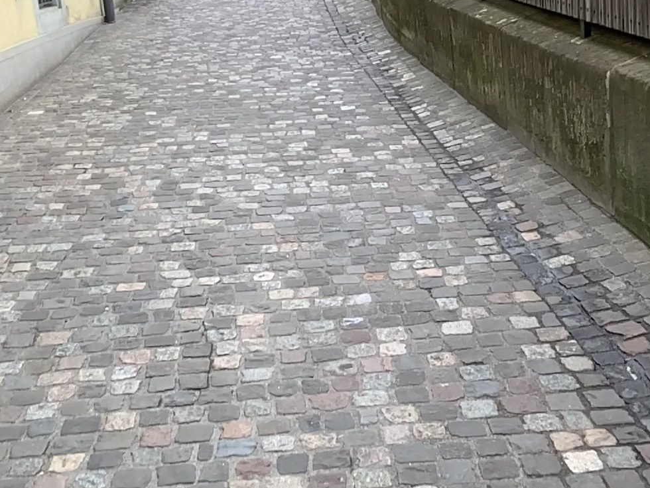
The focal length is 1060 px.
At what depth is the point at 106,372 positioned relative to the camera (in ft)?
10.8

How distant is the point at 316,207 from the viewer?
186 inches

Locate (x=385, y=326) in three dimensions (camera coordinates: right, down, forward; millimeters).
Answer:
(197, 270, 3488)

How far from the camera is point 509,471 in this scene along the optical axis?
2.65 meters

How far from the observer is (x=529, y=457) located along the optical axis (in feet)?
8.87

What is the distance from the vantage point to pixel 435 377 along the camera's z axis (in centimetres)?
314

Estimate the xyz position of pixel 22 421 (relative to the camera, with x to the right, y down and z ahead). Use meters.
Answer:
(-0.84, 0.49, 3.01)

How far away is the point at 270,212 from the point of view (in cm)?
470

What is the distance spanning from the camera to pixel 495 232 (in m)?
4.27

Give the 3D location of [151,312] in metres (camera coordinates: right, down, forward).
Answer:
(-0.60, 0.23, 3.70)

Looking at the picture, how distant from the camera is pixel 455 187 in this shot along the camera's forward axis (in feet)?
16.0

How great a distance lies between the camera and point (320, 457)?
9.05 ft
